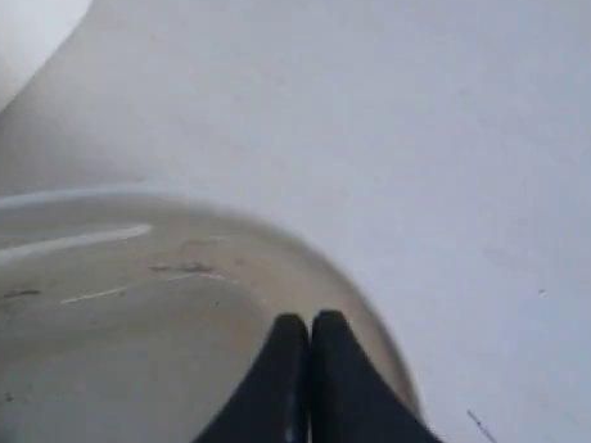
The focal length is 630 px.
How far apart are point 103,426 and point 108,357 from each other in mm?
25

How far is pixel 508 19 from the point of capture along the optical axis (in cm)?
27.4

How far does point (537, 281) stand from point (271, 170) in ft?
0.400

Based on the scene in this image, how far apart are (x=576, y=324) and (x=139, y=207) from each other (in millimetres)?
186

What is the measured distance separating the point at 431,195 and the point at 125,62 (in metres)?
0.138

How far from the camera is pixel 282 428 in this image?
80 millimetres

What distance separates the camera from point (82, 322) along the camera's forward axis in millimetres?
245

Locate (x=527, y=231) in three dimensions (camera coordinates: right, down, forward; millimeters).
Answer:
(99, 4, 269)

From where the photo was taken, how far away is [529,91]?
0.897 feet

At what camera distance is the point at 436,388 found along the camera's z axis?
26.2 cm

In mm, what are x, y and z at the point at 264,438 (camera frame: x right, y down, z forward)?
(-4, 26, 77)

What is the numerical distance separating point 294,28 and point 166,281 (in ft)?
0.386

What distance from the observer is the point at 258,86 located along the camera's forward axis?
0.860 feet

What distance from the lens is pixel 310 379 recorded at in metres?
0.098

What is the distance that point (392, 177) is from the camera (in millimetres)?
265

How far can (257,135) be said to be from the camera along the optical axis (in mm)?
261

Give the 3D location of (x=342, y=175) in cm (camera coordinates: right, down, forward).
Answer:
(2.0, -1.9, 26.3)

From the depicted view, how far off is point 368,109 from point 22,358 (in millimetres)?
166
